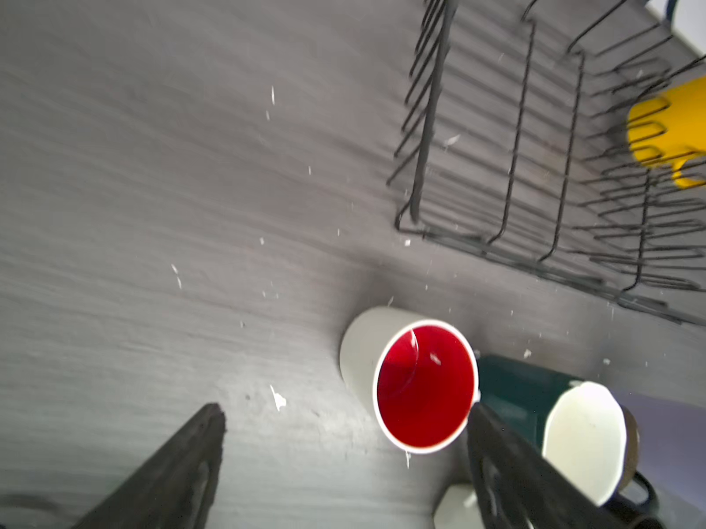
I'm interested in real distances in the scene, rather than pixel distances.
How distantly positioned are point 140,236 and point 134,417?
0.126m

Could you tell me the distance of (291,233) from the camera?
257mm

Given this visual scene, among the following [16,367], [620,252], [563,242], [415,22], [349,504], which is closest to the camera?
[16,367]

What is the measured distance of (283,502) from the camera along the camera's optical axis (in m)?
0.255

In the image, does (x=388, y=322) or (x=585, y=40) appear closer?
(x=388, y=322)

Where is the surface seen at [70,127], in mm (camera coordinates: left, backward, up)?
(204, -201, 93)

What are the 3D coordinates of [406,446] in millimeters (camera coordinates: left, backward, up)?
(-36, -206, -115)

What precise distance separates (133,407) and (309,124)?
0.254 meters

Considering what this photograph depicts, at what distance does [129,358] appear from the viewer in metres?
0.216

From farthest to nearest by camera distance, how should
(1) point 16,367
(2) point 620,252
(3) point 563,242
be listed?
(2) point 620,252, (3) point 563,242, (1) point 16,367

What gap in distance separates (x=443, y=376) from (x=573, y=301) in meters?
0.235

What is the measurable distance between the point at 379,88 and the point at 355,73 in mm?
27

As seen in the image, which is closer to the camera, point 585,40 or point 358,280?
point 358,280

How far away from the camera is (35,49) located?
0.194m

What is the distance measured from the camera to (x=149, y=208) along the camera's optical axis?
0.219 meters

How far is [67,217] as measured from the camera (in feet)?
0.662

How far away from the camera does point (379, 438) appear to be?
0.940 feet

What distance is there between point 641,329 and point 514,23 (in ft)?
1.358

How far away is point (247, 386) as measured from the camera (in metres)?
0.245

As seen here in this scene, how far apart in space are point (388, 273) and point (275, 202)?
123 mm

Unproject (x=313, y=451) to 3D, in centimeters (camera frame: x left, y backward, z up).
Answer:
(3.5, -26.4, -15.3)

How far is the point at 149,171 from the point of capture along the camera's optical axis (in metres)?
0.219

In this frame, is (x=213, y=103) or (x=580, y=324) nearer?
(x=213, y=103)
